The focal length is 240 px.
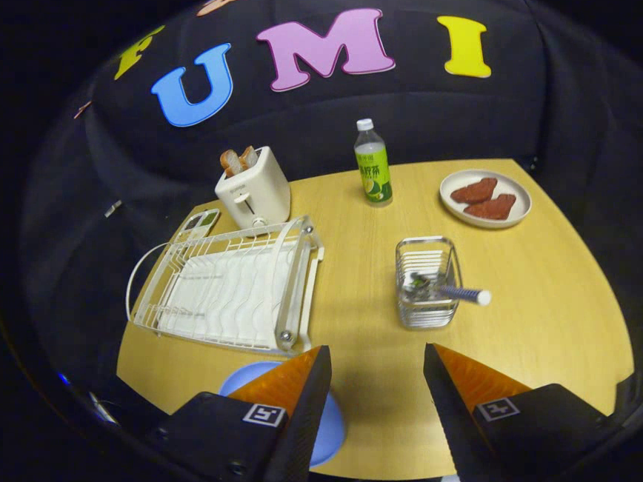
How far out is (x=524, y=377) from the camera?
175 millimetres

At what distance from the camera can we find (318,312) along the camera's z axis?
14.63 inches

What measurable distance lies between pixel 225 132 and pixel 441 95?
0.671 m

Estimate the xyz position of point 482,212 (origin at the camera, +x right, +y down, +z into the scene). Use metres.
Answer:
(0.306, -0.068, 0.392)

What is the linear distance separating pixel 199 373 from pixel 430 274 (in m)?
0.449

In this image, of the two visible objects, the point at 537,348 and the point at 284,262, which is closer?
the point at 537,348

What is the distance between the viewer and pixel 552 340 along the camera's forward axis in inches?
7.41

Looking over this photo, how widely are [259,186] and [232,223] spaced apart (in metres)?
0.210

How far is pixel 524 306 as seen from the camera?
0.814ft

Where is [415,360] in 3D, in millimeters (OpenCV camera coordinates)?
(115, 179, 262)

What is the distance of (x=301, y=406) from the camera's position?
0.075 meters

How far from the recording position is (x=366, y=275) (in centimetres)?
39.7

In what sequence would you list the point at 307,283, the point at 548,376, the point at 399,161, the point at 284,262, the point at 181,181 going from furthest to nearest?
the point at 181,181, the point at 399,161, the point at 284,262, the point at 307,283, the point at 548,376

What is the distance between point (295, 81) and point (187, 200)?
66.9cm

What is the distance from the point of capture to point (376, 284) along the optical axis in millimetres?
376

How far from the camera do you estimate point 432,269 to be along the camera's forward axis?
329 mm

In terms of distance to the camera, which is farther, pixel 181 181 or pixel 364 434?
pixel 181 181
